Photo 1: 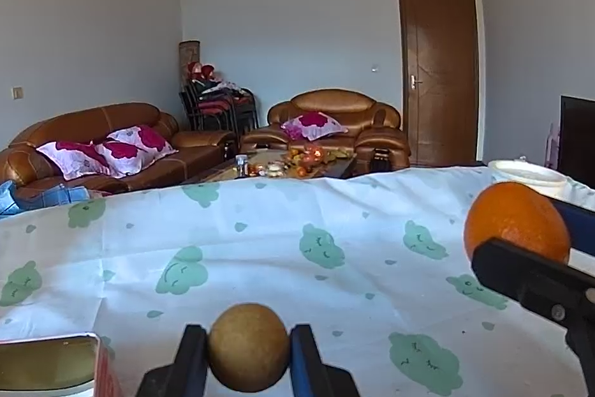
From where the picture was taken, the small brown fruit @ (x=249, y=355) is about 10.4 centimetres away.
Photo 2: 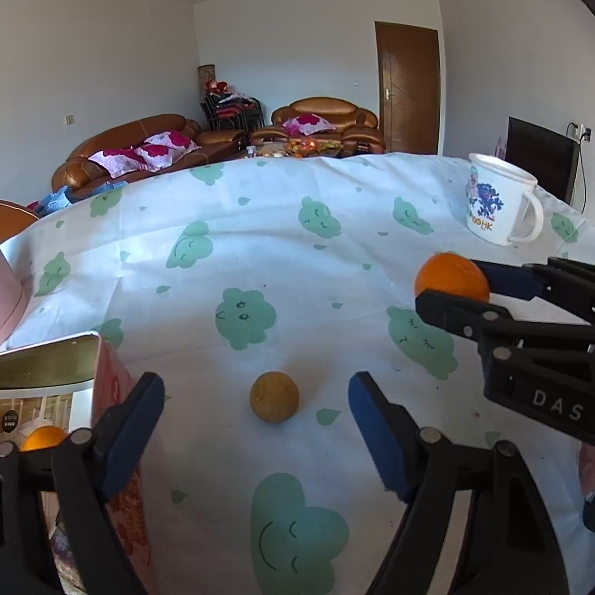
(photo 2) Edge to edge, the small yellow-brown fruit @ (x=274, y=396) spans 2.6 centimetres.
